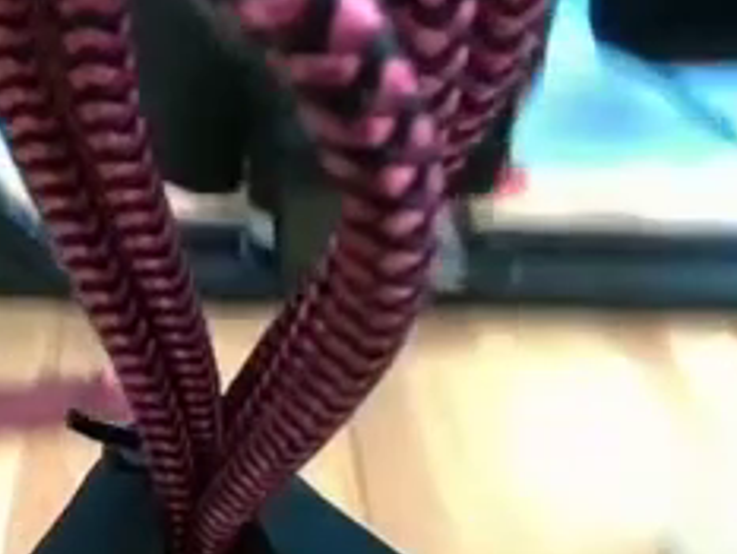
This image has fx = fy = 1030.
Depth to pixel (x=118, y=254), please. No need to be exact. Approx. 76 mm.
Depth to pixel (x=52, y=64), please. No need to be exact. Approx. 65 mm.
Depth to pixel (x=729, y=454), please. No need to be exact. Approx. 476 mm.
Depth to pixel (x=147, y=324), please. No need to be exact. Approx. 80 mm.
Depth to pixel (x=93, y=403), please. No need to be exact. Approx. 443 mm.
